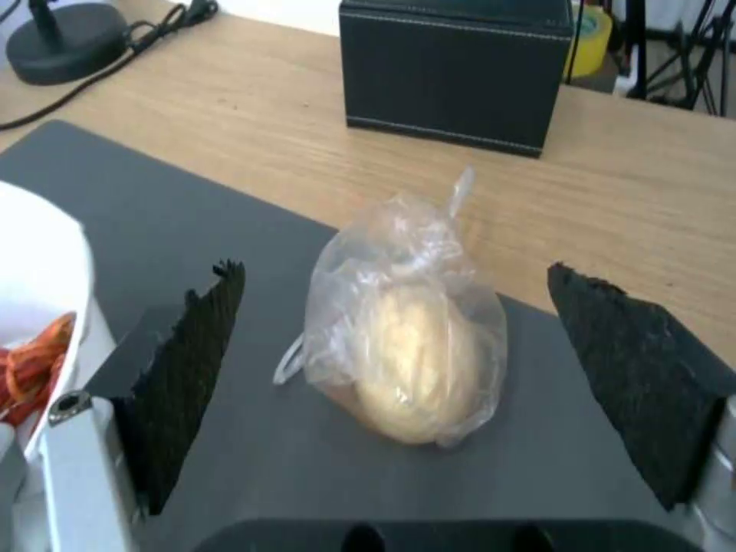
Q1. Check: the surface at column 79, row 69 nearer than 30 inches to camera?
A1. yes

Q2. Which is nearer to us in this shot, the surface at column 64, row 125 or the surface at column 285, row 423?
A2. the surface at column 285, row 423

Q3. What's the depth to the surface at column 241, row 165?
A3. 14.9 inches

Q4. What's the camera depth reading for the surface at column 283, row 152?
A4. 15.2 inches

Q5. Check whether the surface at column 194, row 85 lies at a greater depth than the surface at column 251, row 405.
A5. yes

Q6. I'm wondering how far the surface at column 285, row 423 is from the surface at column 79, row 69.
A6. 19.8 inches

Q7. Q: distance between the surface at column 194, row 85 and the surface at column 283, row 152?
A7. 7.1 inches

